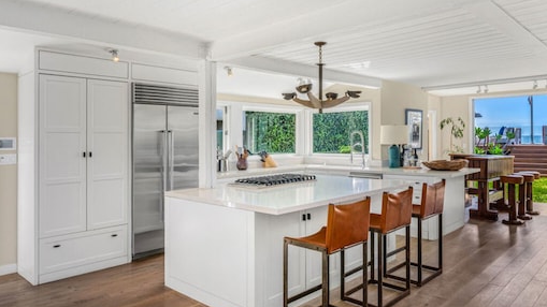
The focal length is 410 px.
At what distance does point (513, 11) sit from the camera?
10.0ft

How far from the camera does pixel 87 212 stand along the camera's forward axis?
13.4 ft

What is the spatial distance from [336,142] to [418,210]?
3375 millimetres

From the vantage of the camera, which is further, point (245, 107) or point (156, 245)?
point (245, 107)

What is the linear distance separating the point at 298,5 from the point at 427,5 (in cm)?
86

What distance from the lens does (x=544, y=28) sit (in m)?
3.49

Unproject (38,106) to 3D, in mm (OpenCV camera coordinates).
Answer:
(-2094, -413, 3774)

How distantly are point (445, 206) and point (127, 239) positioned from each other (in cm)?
399

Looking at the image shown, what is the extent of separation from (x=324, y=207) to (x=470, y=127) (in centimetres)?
628

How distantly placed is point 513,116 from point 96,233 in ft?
31.3

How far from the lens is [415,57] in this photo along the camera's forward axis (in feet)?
15.3

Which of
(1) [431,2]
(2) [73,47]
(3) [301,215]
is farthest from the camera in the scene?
(2) [73,47]

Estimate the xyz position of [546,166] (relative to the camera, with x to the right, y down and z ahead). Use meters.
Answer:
(6.30, 0.31, 9.22)

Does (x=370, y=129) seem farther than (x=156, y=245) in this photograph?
Yes

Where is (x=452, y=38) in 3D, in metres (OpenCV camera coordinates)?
(1.68, -1.08, 3.82)

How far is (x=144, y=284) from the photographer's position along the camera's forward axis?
3.69 meters

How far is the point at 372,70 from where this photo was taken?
5.49 metres

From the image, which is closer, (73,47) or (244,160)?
(73,47)

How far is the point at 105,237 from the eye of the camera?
422 centimetres

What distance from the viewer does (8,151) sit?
428cm

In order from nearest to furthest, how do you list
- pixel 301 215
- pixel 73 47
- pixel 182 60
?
pixel 301 215 → pixel 73 47 → pixel 182 60

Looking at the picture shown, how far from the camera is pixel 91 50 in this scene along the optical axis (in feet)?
13.1

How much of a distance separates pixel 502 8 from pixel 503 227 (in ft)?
12.7
